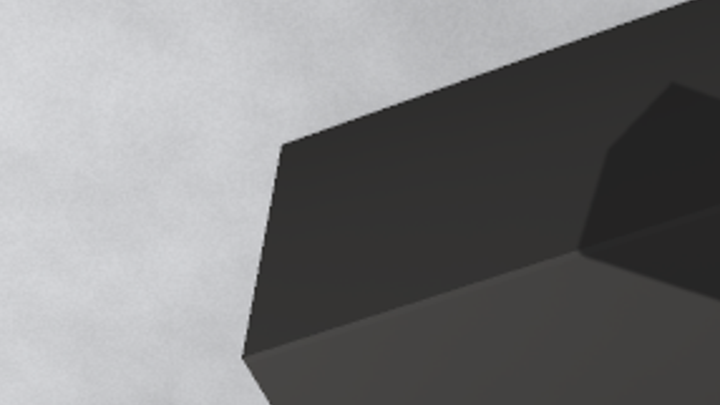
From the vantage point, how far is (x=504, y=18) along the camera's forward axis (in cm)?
25.7

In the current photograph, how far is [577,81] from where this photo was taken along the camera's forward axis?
0.800ft

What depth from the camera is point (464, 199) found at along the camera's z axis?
227 millimetres

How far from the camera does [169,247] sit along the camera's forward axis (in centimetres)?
29.0

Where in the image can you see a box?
(600,335)

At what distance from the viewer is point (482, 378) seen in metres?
0.21

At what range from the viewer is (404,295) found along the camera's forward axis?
21.1 cm

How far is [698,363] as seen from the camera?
21.1 cm

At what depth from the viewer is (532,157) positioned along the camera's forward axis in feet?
0.75
